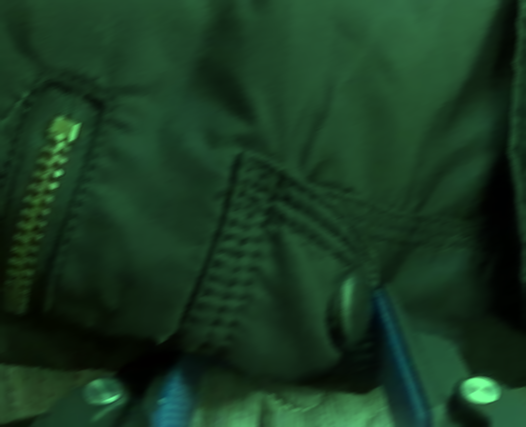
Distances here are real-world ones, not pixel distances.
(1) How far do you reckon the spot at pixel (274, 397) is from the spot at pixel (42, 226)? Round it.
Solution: That's roughly 9 centimeters.
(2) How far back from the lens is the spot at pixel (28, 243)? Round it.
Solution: Its depth is about 8 centimeters.
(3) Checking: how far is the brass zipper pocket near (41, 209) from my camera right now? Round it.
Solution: Close to 8 centimeters.
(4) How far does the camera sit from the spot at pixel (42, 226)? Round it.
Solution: About 8 centimeters from the camera.
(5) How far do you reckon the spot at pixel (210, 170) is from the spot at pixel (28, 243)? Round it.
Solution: Just about 4 centimeters.
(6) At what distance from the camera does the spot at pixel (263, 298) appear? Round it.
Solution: Its depth is about 10 centimeters.
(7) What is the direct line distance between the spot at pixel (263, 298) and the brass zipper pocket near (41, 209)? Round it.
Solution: Around 5 centimeters, point to point.
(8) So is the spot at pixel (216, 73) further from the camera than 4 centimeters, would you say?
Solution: Yes
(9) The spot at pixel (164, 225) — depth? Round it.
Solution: It's about 9 centimeters away.
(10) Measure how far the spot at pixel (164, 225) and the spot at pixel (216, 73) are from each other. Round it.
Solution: Somewhere around 3 centimeters.
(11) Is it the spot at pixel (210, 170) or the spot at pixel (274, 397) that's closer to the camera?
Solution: That would be the spot at pixel (210, 170).
